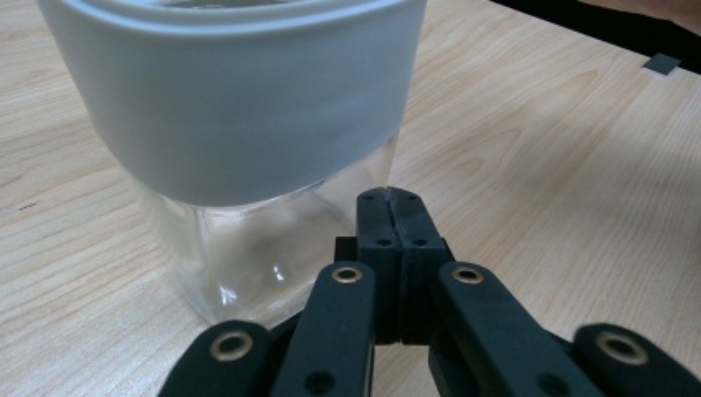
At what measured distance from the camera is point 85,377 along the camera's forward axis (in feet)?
0.40

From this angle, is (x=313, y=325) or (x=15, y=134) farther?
(x=15, y=134)

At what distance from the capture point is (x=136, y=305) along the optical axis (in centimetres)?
15.1

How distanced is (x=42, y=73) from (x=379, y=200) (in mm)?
272

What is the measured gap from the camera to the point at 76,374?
120 millimetres

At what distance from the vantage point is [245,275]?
7.45 inches

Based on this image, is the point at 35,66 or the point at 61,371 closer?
the point at 61,371

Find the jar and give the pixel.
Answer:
(238, 139)

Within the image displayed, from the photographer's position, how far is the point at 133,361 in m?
0.13

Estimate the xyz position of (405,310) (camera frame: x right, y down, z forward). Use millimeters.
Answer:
(13, 26, 83)

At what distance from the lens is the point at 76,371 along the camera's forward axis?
0.12 m

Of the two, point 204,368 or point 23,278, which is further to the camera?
point 23,278

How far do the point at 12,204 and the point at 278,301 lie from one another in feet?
0.41

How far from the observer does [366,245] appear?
82mm

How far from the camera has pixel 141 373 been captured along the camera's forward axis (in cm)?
13.1

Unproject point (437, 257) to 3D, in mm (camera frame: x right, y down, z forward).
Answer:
(20, 13, 81)

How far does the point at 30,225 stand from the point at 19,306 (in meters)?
0.04

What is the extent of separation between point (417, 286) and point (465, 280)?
0.045ft
